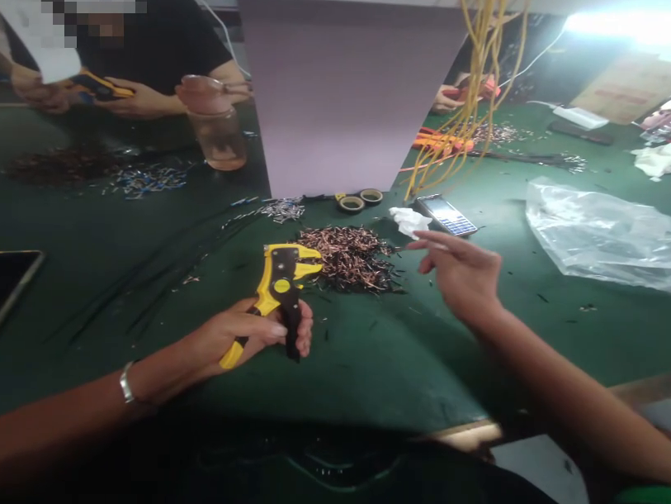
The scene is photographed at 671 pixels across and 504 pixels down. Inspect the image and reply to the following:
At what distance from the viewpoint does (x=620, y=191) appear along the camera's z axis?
0.61m

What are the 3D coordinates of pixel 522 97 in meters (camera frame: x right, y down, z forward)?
(1.624, -1.780, 2.217)

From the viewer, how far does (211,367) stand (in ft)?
0.86

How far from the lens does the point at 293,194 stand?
47.1 centimetres

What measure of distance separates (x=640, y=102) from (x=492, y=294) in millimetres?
1044

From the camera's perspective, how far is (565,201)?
527mm

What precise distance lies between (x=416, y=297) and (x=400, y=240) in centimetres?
12.7

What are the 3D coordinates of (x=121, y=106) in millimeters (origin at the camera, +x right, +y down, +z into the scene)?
(-461, -415, 520)

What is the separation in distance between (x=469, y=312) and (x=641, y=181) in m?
0.78

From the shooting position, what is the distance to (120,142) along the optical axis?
545mm

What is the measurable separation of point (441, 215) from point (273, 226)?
0.30 meters

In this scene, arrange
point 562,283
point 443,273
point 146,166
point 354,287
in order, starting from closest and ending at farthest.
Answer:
point 443,273 → point 354,287 → point 562,283 → point 146,166

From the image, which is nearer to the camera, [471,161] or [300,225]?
[300,225]

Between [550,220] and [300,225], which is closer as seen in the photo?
[300,225]

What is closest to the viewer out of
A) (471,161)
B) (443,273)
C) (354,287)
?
(443,273)

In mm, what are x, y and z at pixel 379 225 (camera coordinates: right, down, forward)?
(77, -63, 464)

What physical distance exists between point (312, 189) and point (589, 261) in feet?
1.65

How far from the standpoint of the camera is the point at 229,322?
246 mm

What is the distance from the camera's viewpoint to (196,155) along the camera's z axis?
1.771ft

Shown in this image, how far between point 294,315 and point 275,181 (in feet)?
0.97

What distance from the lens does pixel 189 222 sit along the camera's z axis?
1.407 ft

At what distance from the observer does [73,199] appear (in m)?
0.43

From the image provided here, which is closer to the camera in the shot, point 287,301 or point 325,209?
point 287,301
